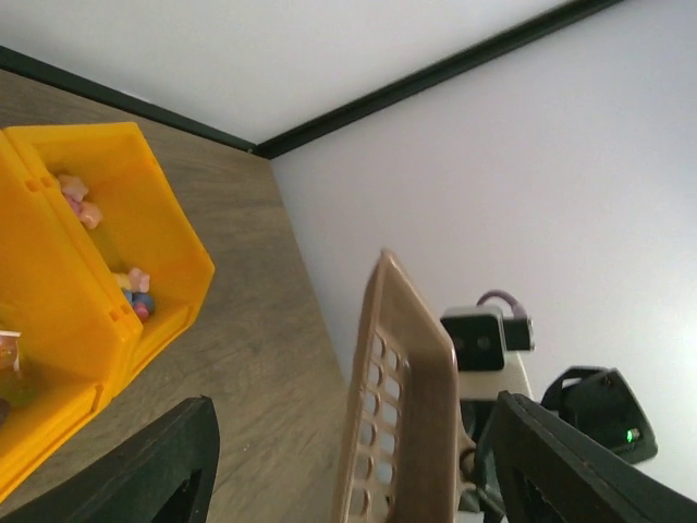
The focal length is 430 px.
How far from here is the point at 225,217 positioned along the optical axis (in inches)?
23.22

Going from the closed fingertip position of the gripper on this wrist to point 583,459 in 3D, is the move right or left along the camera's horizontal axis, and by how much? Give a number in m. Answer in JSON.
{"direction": "right", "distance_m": 0.034}

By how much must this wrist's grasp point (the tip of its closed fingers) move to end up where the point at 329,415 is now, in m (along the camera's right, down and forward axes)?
(-0.038, 0.207, 0.589)

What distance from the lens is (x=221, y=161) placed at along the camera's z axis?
0.629 m

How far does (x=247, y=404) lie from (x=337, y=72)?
488 mm

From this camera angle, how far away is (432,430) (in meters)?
0.171

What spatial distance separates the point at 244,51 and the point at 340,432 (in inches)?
22.65

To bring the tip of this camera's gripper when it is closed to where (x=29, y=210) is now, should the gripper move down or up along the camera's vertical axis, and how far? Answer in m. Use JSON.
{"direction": "up", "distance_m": 0.066}

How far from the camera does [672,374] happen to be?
0.695 m

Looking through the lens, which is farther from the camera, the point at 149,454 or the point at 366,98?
the point at 366,98

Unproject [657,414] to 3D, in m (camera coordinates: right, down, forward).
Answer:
(0.510, 0.250, 0.706)

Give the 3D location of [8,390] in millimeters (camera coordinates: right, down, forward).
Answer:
(-213, 77, 260)

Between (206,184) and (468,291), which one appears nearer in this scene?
(206,184)

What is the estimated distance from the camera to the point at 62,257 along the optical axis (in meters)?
0.252

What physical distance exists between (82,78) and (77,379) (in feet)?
1.070

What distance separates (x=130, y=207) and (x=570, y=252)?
670mm

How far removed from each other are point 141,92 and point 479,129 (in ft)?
1.766

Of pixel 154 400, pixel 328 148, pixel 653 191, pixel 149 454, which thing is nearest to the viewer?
pixel 149 454

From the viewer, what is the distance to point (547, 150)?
0.726 meters

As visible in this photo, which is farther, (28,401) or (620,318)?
(620,318)

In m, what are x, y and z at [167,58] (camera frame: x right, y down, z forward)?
(-0.203, -0.226, 0.461)

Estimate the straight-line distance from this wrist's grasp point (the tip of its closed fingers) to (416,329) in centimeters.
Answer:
7.0

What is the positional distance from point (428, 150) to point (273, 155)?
29.8 cm

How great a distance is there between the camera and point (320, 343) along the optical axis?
0.744 m

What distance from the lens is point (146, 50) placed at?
43.5 centimetres

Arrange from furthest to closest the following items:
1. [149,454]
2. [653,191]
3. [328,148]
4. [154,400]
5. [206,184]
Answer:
[328,148]
[653,191]
[206,184]
[154,400]
[149,454]

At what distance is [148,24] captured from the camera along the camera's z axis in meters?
0.400
